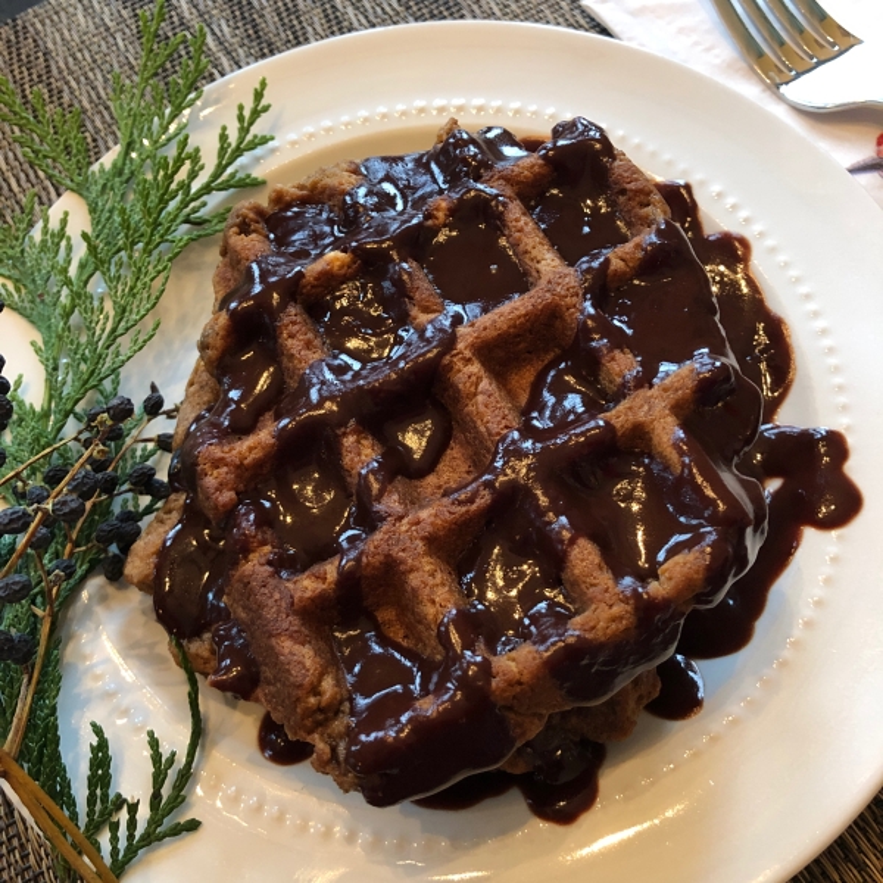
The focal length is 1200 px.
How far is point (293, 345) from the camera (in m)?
0.22
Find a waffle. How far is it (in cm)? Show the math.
Pixel: (456, 461)
Edge pixels: (333, 773), (580, 119)
Span in the image = sqrt((580 - 333)^2 + (773 - 119)^2) = 699 px
Real span ≈ 12.5 cm
Distance = focal length * real span / span in the image = 1200 * 12.5 / 699 = 21.5 cm
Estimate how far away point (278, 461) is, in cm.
21.5
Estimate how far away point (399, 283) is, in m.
0.23
